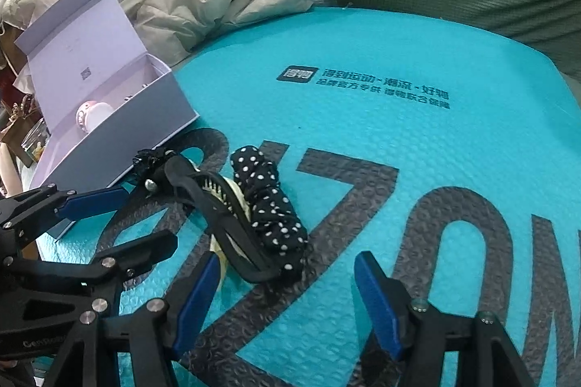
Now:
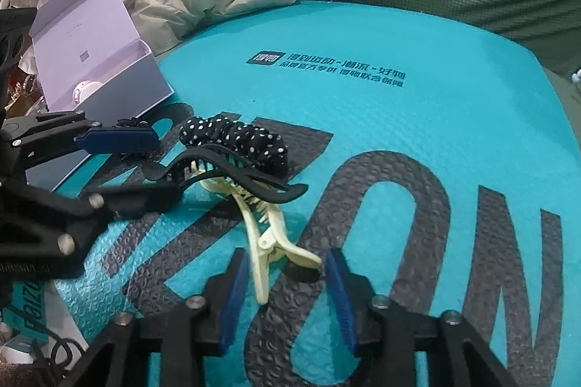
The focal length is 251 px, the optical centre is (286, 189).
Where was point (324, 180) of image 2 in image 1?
[401, 224]
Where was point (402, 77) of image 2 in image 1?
[446, 97]
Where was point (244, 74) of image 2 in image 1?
[279, 94]
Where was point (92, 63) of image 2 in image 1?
[96, 80]
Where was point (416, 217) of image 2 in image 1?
[487, 256]
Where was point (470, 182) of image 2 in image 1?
[523, 212]
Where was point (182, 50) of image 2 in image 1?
[194, 64]
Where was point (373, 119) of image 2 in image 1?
[432, 149]
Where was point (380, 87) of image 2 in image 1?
[430, 109]
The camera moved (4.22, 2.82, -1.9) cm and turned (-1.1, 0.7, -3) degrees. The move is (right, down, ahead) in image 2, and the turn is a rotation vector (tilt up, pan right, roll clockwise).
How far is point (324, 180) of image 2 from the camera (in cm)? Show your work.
In image 1: (401, 224)
Lens distortion: too large to triangulate
Depth by eye ≈ 16.0 cm
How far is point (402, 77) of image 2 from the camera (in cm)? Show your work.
In image 1: (446, 97)
Lens distortion: too large to triangulate
Depth by eye ≈ 21.7 cm
